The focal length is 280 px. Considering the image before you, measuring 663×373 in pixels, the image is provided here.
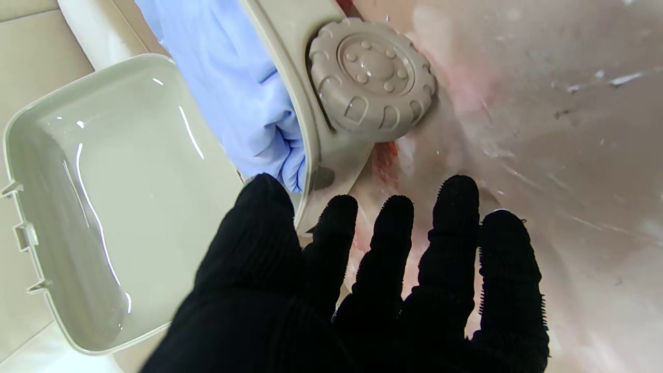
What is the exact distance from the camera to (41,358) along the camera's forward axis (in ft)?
0.846

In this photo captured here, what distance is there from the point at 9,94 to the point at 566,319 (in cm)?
59.1

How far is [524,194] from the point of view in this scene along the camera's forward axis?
122 mm

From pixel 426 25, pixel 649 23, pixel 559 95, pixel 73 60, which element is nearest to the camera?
pixel 649 23

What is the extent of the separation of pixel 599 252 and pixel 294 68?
13.8 centimetres

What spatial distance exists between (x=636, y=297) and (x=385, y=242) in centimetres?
9.4

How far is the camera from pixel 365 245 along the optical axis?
291mm

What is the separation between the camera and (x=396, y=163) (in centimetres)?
19.1

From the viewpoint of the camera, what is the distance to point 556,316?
134 millimetres

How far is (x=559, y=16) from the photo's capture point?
0.088 m

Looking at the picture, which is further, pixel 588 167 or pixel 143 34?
pixel 143 34

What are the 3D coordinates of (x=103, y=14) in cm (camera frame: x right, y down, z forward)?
(-35.6, -27.0, 42.6)

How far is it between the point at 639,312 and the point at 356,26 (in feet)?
0.518

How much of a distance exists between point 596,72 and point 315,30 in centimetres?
10.1

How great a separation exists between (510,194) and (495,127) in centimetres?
3.2

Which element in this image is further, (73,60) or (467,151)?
(73,60)

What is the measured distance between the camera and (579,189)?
10.4cm

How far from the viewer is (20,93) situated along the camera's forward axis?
13.88 inches

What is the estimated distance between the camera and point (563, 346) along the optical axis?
0.448ft

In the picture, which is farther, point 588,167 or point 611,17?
point 588,167

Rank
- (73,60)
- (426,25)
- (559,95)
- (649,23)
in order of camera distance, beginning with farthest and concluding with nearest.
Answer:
(73,60) → (426,25) → (559,95) → (649,23)

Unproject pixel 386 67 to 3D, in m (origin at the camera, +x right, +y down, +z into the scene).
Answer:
(0.022, -0.053, 0.120)

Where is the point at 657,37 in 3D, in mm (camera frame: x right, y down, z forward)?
(86, -41, 73)
